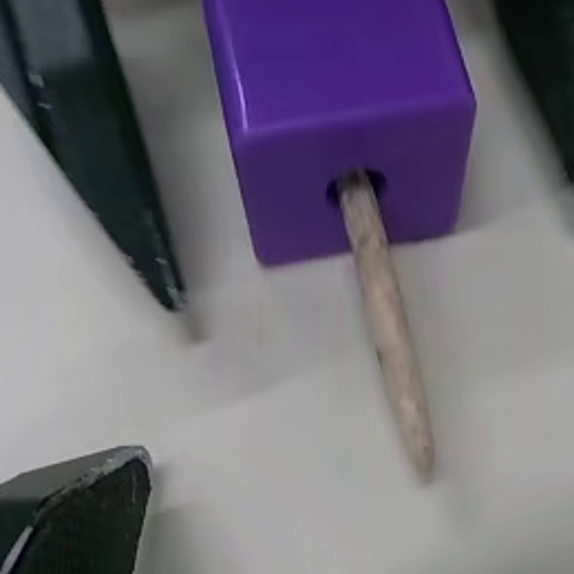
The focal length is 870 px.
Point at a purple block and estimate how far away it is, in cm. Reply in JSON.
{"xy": [343, 73], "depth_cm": 9.8}
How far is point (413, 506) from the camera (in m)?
0.11
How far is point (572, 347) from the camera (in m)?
0.11
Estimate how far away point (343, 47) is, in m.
0.10
